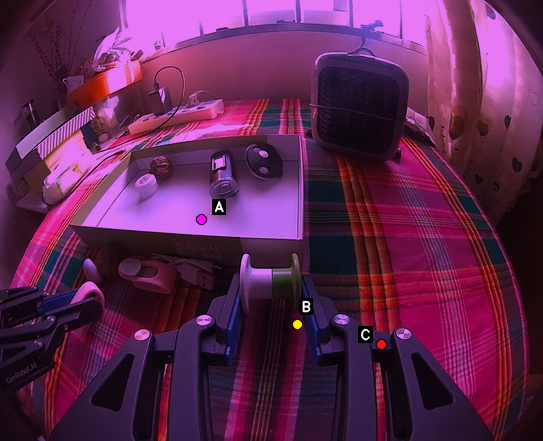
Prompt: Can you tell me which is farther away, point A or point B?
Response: point A

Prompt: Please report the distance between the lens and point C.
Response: about 6.5 cm

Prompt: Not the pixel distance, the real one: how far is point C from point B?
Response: about 6.5 cm

